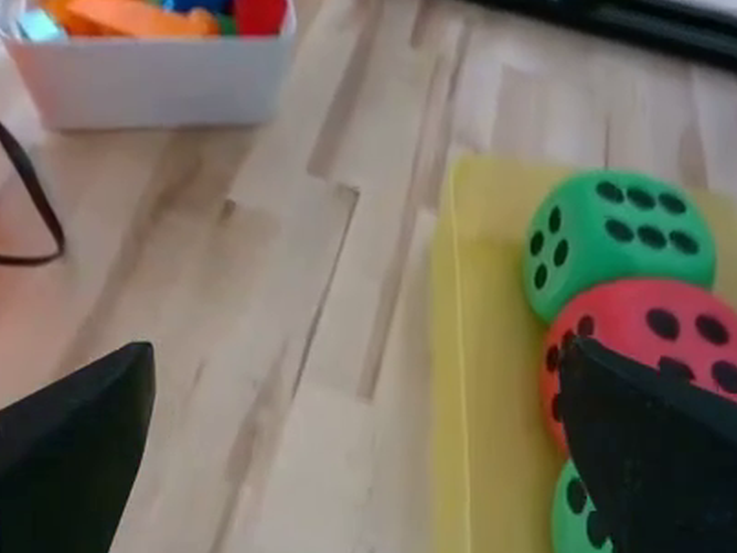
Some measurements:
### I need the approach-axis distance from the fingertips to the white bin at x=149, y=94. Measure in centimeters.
~33.3 cm

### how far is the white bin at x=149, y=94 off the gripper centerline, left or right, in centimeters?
Left by 11.7 cm

